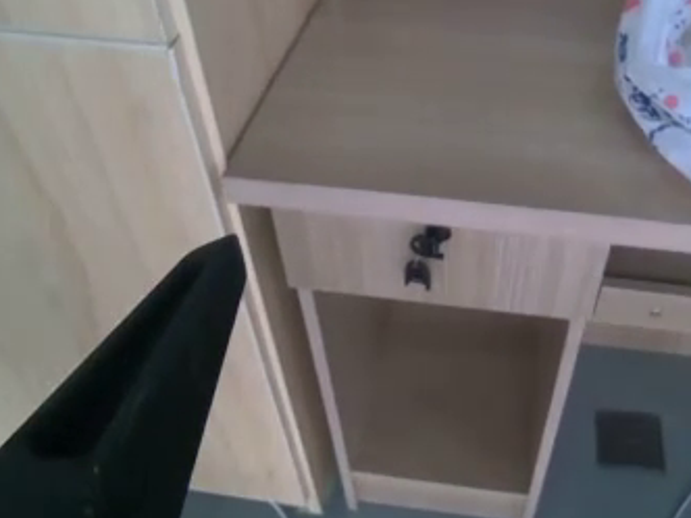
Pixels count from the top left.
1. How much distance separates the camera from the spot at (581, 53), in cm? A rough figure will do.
64 centimetres
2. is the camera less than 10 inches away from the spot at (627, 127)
no
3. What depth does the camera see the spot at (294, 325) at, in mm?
745 millimetres
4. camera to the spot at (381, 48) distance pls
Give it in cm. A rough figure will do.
66 centimetres
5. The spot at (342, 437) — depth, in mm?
867 millimetres
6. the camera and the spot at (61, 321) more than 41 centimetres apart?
yes
